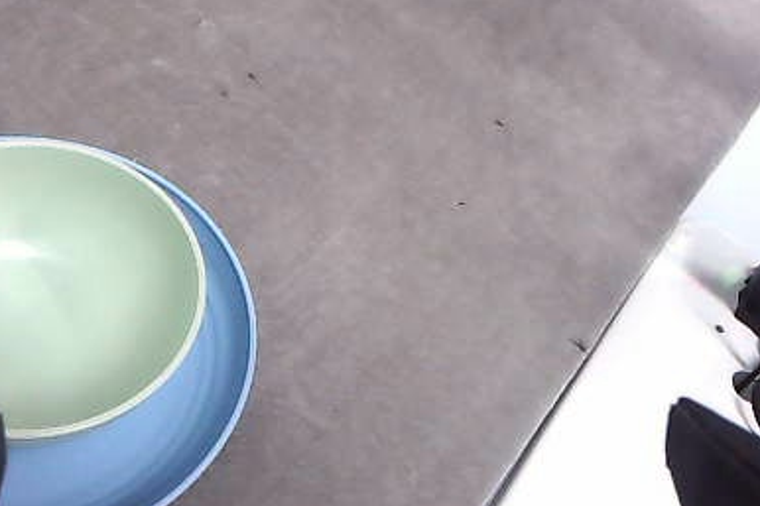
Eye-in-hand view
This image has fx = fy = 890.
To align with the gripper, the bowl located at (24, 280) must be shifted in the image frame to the right.
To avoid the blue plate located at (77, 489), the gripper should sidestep right.
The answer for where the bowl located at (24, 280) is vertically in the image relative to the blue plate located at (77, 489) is up.
